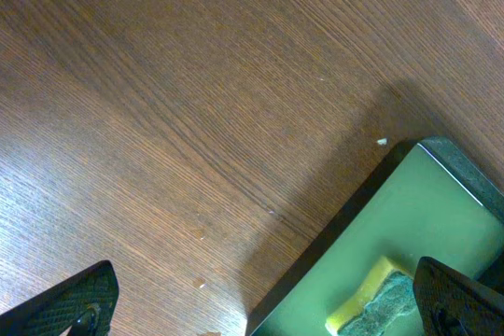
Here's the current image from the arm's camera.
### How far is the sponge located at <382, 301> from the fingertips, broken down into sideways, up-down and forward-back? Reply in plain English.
Should be 4.4 inches right, 6.8 inches down and 5.4 inches forward.

